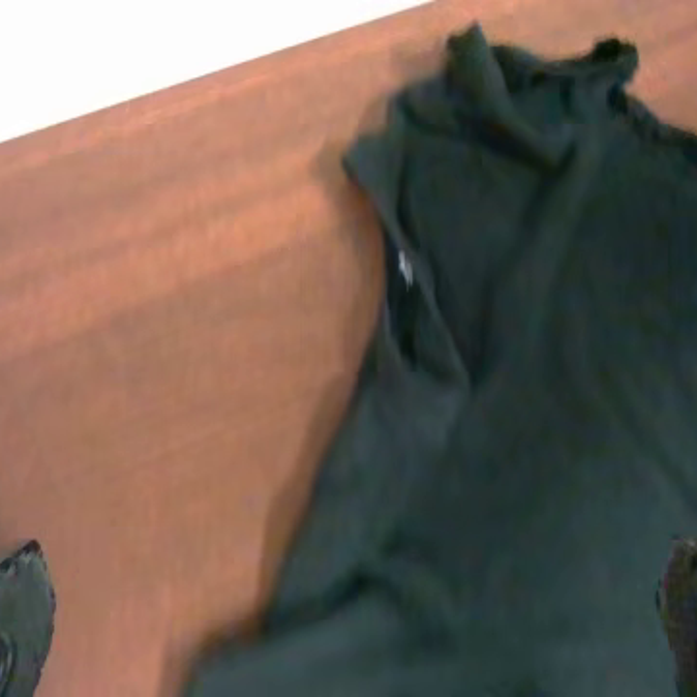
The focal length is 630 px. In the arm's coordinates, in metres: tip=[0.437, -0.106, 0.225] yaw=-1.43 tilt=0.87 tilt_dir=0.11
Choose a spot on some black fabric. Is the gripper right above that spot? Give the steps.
Black fabric: at (670, 364)
Where the gripper would land: (336, 606)
Offset right in the image ~ 0.193 m
Offset up in the image ~ 0.133 m
Image right, in the arm's axes = (cos(yaw), sin(yaw)) = (cos(-1.43), sin(-1.43)) = (0.140, -0.990)
Image up, in the arm's axes = (-sin(yaw), cos(yaw)) = (0.990, 0.140)
Move = offset right * image right + offset up * image up = 0.193 * (0.140, -0.990) + 0.133 * (0.990, 0.140) = (0.159, -0.172) m
New position = tip + move = (0.437, -0.106) + (0.159, -0.172) = (0.596, -0.278) m
Distance to move = sqrt(0.159**2 + (-0.172)**2) = 0.234 m
Lined up (within 0.02 m)? 0.234 >= 0.02, so no
